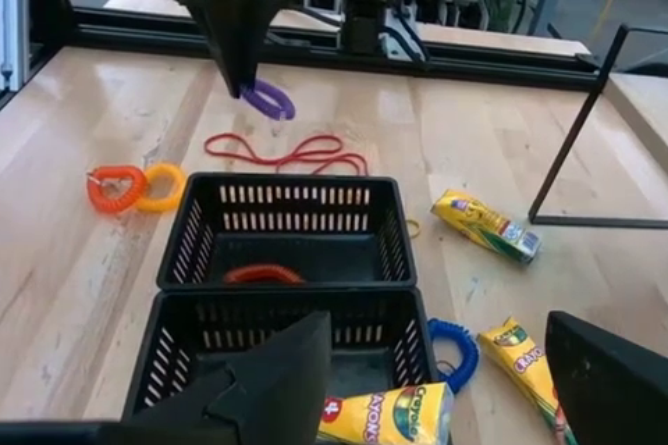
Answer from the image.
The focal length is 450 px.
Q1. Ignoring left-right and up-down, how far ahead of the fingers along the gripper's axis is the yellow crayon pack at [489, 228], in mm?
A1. 269 millimetres

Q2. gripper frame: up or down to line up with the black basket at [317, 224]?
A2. down

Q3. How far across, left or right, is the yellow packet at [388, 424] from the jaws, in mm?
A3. left 13 millimetres

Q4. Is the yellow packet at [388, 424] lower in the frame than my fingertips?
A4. yes

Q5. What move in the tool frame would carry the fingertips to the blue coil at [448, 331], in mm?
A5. right 29 millimetres, then down 111 millimetres, then forward 187 millimetres

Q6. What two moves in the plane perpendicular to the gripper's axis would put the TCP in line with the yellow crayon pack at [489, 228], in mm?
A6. right 70 millimetres, then down 60 millimetres

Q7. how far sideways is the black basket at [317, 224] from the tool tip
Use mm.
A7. left 73 millimetres

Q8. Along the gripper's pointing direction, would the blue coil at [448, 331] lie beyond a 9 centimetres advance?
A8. yes

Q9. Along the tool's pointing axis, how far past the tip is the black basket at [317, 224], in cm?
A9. 25.9 centimetres

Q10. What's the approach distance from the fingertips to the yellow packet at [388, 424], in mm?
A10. 76 millimetres

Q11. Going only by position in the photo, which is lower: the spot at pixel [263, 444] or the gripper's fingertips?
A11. the spot at pixel [263, 444]

